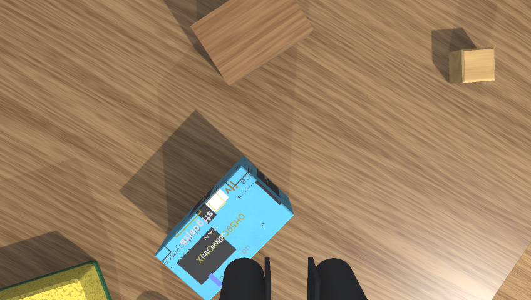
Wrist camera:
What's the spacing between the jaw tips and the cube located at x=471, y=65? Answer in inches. 9.0
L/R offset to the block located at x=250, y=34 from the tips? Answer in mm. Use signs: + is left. 14
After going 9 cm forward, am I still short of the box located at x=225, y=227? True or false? true
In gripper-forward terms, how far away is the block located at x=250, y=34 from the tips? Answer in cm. 15.4
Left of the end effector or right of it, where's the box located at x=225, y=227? left
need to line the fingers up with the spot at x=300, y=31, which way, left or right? right
